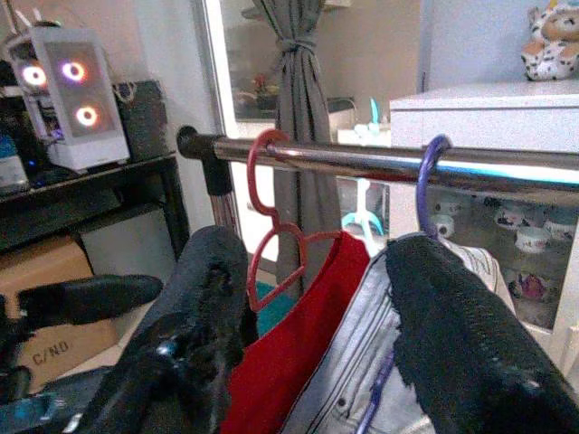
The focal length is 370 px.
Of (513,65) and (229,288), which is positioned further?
(513,65)

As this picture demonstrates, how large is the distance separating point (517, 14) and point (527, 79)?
16.4 cm

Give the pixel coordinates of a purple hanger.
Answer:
(422,185)

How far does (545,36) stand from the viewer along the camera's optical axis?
0.836 meters

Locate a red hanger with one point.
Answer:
(252, 183)

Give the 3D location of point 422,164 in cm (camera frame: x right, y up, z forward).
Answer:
(6.7, 2.5, 18.5)

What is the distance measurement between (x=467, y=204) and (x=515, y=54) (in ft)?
1.454

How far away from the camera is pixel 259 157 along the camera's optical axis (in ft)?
0.952

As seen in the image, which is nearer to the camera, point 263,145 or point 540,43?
point 263,145

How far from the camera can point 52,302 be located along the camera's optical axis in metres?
0.208

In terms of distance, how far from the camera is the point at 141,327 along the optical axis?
68 mm

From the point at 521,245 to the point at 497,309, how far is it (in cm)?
85.3

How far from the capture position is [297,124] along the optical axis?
4.127ft

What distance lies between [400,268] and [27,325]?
0.206m

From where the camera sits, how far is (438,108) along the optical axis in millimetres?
647

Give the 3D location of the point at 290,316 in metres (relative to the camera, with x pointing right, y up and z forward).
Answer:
(0.001, -0.077, 0.273)

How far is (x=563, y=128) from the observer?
545 mm

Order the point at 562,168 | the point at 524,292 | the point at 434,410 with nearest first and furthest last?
the point at 434,410 → the point at 562,168 → the point at 524,292

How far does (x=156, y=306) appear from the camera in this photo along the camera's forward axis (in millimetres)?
70
